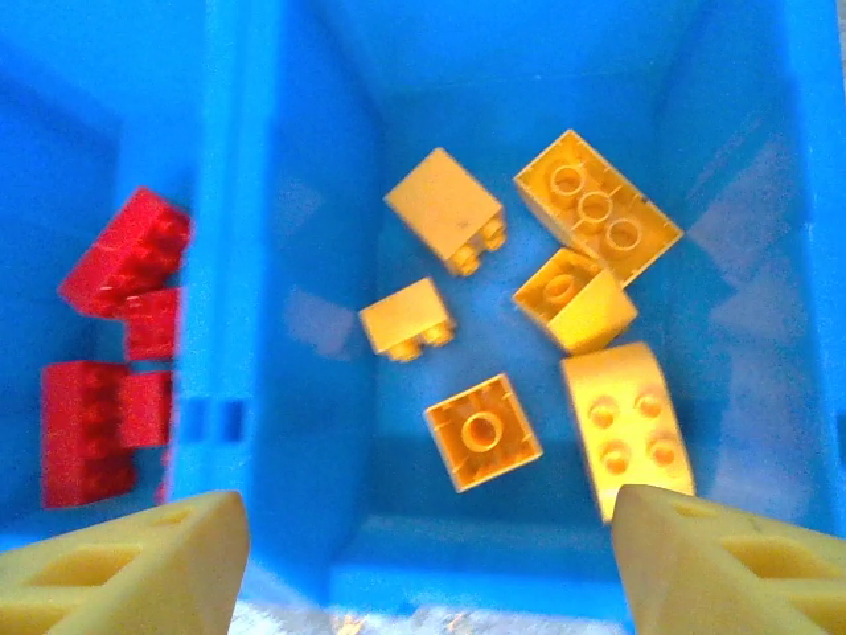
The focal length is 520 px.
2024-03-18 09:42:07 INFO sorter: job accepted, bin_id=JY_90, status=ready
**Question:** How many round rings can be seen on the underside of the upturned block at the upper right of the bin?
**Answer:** Three rings

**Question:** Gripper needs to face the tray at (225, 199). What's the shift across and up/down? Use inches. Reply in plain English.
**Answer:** 2 inches left and 2 inches up in the tool frame.

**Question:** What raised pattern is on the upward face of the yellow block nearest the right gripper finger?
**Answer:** It has round studs arranged in two rows of two.

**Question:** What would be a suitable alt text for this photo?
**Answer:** A gripper's view of toy building blocks sorted by colour, with yellow ones in one blue bin and red ones in the next.

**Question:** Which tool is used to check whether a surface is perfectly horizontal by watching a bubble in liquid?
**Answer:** A spirit level is used to check that a surface is horizontal.

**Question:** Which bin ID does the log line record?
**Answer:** The log line records the bin ID JY_90.

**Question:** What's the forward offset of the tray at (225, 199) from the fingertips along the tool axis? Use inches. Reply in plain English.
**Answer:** The tray at (225, 199): 3 inches.

